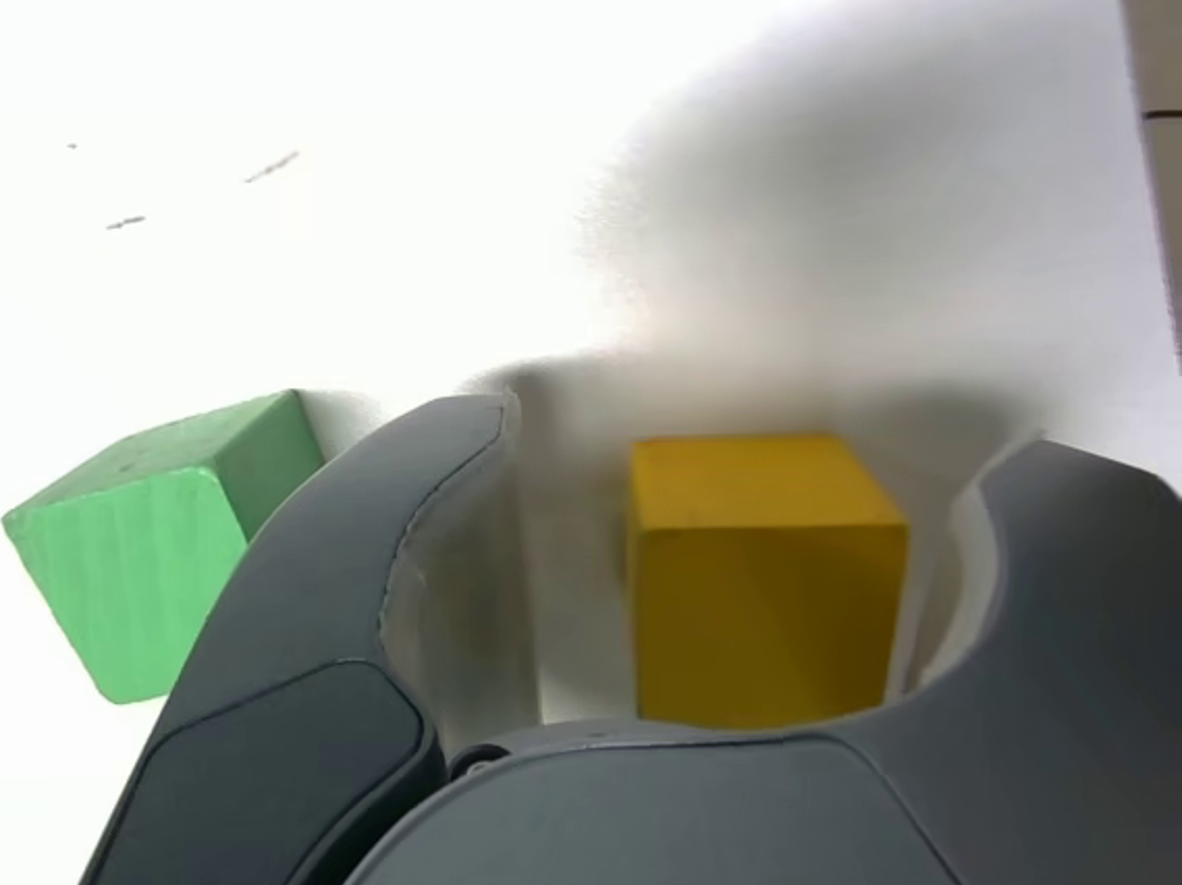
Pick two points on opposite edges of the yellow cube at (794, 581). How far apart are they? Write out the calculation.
True size ~ 4.2 cm
Edges: (628, 581), (902, 581)
Size in pixels = 902 - 628 = 274 px
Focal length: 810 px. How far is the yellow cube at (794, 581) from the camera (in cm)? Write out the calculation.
Distance = focal length * true size / size in pixels = 810 * 4.2 / 274 = 12.4 cm
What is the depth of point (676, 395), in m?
0.156
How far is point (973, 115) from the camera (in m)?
0.134
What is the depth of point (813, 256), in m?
0.144
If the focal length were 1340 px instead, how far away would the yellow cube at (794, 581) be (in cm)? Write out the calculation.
Distance = focal length * true size / size in pixels = 1340 * 4.2 / 274 = 20.5 cm
